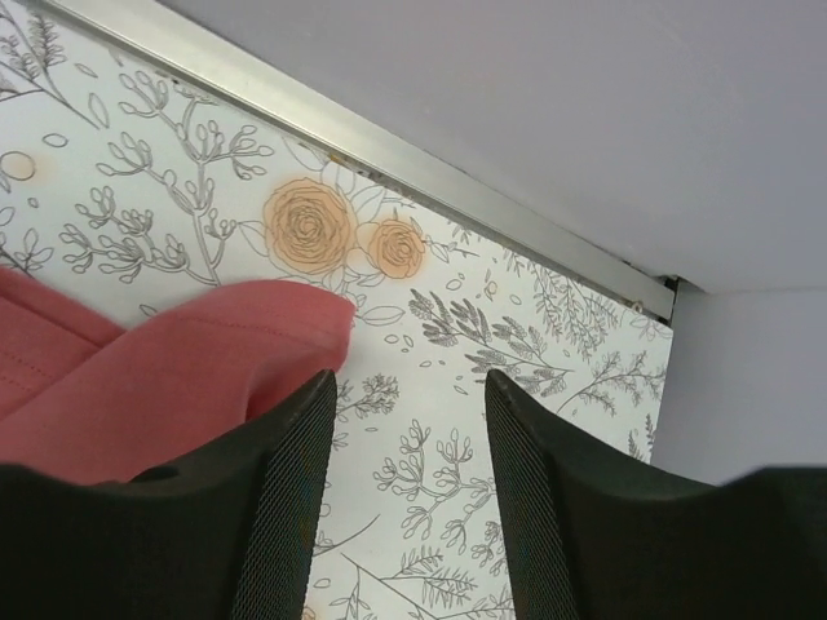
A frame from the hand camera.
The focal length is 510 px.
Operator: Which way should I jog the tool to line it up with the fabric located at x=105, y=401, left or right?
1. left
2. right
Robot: 1. left
